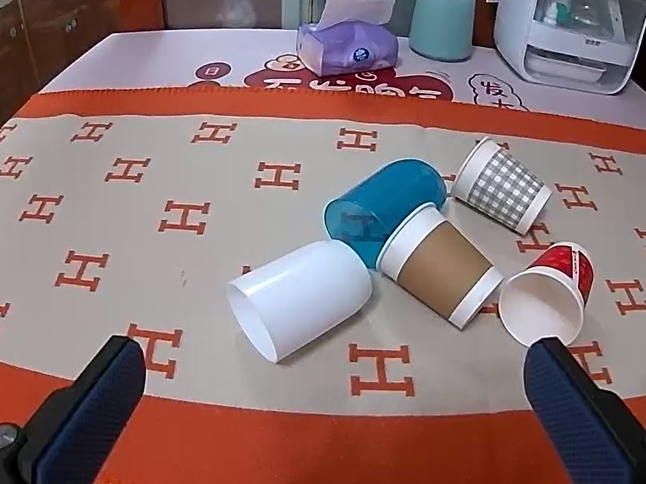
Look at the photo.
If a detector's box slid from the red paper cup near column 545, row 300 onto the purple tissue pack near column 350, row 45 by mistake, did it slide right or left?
left

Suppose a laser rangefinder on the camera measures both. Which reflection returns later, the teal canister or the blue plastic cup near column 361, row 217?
the teal canister

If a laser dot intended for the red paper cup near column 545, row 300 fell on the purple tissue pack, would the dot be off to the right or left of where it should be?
left

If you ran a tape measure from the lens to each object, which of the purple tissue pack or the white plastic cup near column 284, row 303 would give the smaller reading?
the white plastic cup

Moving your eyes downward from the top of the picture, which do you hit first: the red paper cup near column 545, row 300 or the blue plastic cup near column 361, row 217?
the blue plastic cup

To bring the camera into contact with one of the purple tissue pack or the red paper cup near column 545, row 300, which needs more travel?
the purple tissue pack

